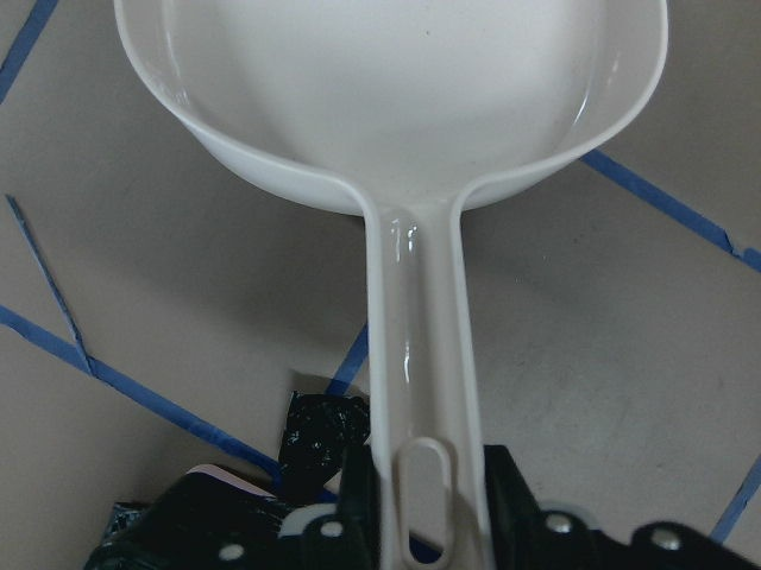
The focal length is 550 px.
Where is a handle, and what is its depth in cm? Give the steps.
Position in the image: (423, 403)
Opposite edges: (371, 393), (474, 384)
Size in the image = √((474 − 371)² + (393 − 384)²) = 103 px
Real size ≈ 2.8 cm
Distance = focal length × real size ÷ size in the image = 550 × 2.8 ÷ 103 = 15.0 cm
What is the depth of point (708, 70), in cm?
30.6
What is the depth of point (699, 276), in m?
0.31
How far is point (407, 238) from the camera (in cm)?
17.2
